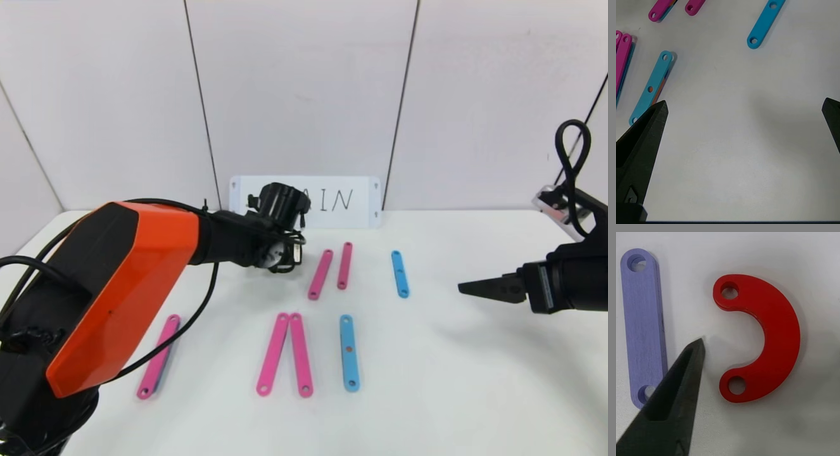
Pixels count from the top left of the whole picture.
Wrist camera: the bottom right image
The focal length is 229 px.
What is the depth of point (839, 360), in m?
0.127
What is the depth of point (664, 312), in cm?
13.0
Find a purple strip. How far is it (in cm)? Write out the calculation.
Pixel: (644, 324)
Edges: (638, 248), (649, 385)
Apparent size = √((649 − 638)² + (385 − 248)²) = 137 px
Actual size ≈ 7.4 cm
Distance from the camera = focal length × actual size ÷ apparent size = 229 × 7.4 ÷ 137 = 12.4 cm
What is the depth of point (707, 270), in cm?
13.3
